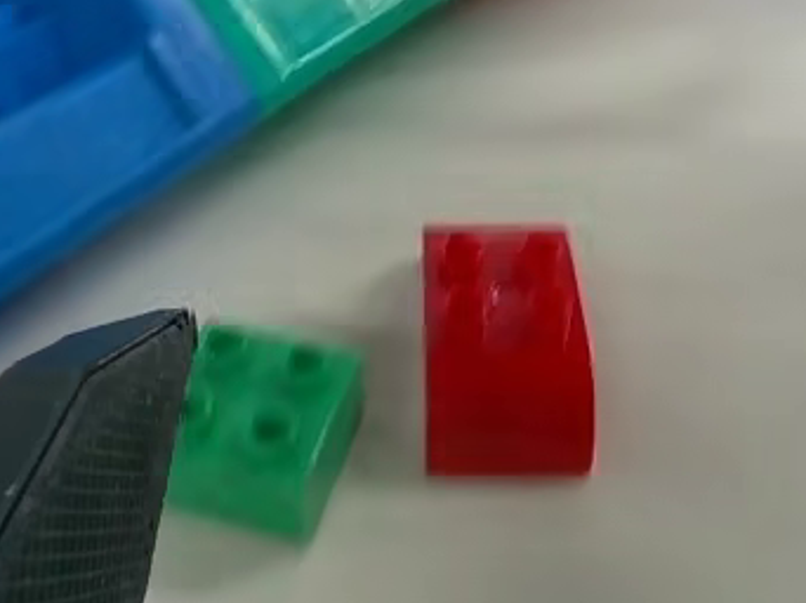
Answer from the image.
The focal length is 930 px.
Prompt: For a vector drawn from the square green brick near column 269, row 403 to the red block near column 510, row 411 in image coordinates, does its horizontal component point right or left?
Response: Right.

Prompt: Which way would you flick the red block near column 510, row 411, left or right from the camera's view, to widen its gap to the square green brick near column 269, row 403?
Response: Right.

